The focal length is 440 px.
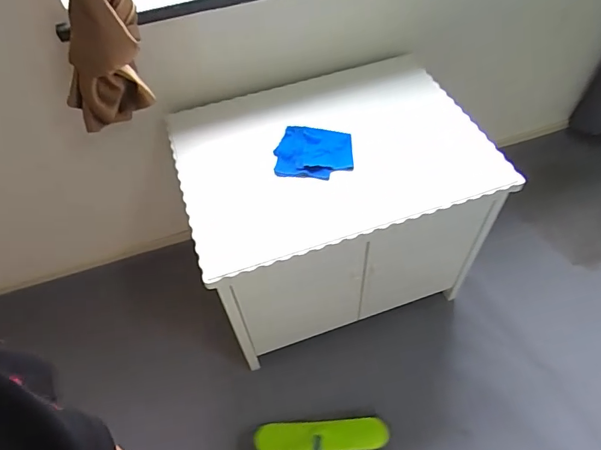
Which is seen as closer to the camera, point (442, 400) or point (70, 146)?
point (442, 400)

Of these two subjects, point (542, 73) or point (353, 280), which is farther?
point (542, 73)

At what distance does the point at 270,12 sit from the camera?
3.763ft

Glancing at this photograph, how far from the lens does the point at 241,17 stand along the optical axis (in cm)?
114.4

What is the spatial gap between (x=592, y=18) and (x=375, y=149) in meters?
1.05

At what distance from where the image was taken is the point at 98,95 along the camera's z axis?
3.427ft

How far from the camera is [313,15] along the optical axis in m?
1.18

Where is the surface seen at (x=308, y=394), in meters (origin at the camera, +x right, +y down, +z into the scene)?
(0.027, 0.551, 1.421)

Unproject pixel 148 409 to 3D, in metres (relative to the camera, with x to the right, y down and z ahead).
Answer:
(-0.546, 0.666, 1.577)

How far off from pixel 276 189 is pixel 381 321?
23.31 inches

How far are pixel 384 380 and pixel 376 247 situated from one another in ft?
1.68

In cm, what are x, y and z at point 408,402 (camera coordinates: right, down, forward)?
(31.6, 52.1, 128.2)

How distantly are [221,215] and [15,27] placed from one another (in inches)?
28.60

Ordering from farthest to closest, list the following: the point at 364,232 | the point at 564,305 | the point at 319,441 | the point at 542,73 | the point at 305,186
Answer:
1. the point at 542,73
2. the point at 564,305
3. the point at 319,441
4. the point at 305,186
5. the point at 364,232

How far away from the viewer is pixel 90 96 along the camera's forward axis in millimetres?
1046

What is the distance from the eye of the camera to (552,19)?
151.9 cm

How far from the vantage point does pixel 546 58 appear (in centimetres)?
162.5

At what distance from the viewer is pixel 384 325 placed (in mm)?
1385

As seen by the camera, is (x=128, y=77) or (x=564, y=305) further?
(x=564, y=305)

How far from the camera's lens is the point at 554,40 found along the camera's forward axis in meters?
1.58

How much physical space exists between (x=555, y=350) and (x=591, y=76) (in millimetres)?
1100

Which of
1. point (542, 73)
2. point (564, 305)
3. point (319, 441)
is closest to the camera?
point (319, 441)

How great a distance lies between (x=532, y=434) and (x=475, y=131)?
0.80m
